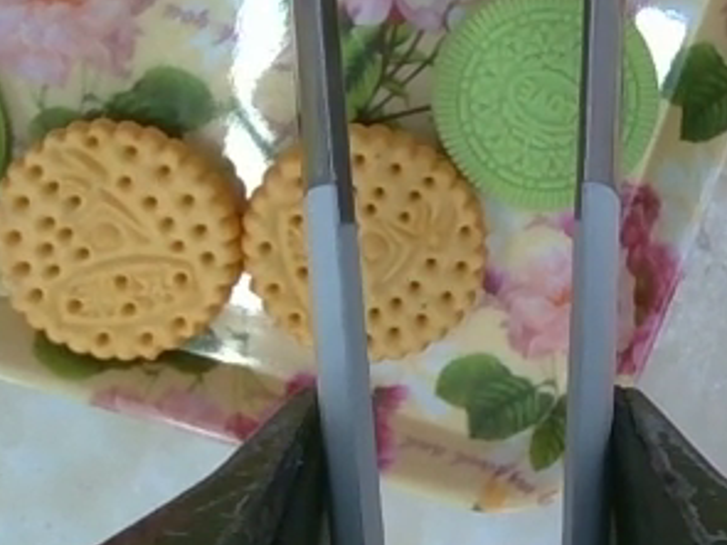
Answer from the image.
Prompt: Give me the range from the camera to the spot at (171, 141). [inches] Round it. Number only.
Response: 8

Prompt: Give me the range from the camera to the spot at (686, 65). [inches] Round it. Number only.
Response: 8

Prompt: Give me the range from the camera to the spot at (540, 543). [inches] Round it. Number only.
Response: 10

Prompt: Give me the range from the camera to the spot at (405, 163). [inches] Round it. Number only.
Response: 8

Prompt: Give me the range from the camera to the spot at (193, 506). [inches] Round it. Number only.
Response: 4

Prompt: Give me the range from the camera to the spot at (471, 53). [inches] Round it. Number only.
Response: 8

